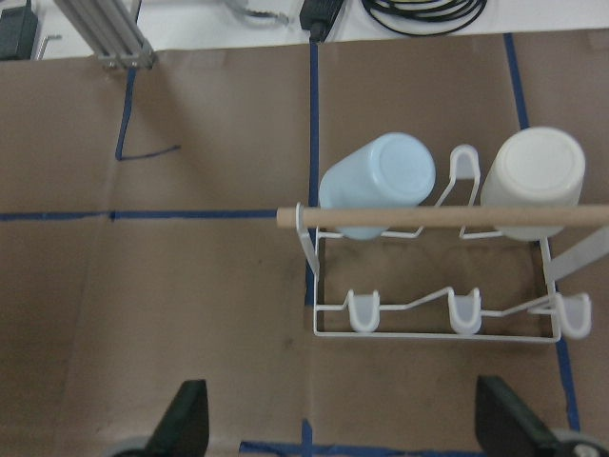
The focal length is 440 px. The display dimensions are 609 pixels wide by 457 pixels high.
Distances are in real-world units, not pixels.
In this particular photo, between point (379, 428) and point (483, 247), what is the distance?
0.677 ft

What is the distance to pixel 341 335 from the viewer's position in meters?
0.43

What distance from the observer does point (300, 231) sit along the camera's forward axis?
31.1 cm

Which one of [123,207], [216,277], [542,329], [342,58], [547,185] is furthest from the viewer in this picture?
[342,58]

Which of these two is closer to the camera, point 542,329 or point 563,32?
point 542,329

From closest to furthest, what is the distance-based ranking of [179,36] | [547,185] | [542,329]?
1. [547,185]
2. [542,329]
3. [179,36]

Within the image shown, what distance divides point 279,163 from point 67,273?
269 mm

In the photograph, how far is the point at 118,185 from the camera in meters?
0.53

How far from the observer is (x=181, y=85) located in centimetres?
56.7

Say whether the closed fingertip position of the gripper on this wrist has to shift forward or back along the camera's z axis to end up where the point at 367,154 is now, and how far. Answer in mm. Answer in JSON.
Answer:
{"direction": "forward", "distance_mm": 163}

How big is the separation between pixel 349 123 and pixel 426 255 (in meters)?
0.18

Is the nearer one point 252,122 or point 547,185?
point 547,185

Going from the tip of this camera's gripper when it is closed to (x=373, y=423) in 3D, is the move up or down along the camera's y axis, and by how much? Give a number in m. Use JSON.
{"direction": "down", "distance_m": 0.123}

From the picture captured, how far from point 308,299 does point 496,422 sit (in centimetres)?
33.1

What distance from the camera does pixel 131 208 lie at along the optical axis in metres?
0.52

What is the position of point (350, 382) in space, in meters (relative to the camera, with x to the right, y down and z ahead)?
(0.042, 0.148, 0.425)

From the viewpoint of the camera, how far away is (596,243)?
33.0 cm

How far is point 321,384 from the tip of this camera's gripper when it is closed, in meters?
0.28

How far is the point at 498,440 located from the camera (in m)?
0.13

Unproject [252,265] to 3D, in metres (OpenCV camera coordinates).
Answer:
(-0.058, 0.039, 0.476)

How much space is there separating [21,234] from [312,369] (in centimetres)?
37.7

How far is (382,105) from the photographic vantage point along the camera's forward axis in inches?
20.66

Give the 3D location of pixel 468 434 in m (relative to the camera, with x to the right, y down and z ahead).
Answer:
(0.146, 0.186, 0.398)

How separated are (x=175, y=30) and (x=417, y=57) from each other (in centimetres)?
39.2

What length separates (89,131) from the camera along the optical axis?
1.834 feet

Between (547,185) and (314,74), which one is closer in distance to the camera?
(547,185)

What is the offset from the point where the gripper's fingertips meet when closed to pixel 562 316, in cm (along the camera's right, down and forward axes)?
(17.0, 0.5, 15.2)
